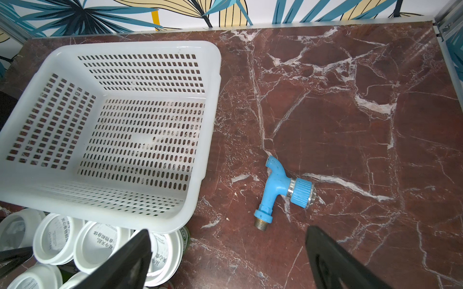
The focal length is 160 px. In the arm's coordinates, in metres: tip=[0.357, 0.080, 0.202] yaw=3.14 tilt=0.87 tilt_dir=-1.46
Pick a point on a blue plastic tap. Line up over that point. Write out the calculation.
Blue plastic tap: at (298, 189)
Spot straight below the gripper: (243, 222)
Offset right in the image ≈ 0.082 m
Offset up in the image ≈ 0.043 m
Image right, in the arm's axes = (cos(yaw), sin(yaw)) = (cos(3.14), sin(3.14)) = (-1.000, 0.002)
Image up, in the arm's axes = (-sin(yaw), cos(yaw)) = (-0.002, -1.000)
Move = offset right * image right + offset up * image up = 0.082 * (-1.000, 0.002) + 0.043 * (-0.002, -1.000) = (-0.082, -0.043) m
Target = tip + move = (0.357, 0.080) + (-0.082, -0.043) = (0.275, 0.037) m
Length of the move = sqrt((-0.082)^2 + (-0.043)^2) = 0.093 m
Lined up before the move (within 0.02 m)? 0.093 >= 0.02, so no
